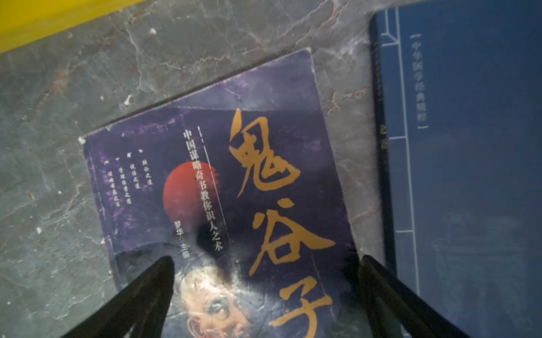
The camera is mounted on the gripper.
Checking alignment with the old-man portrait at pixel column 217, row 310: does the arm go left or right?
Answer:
Left.
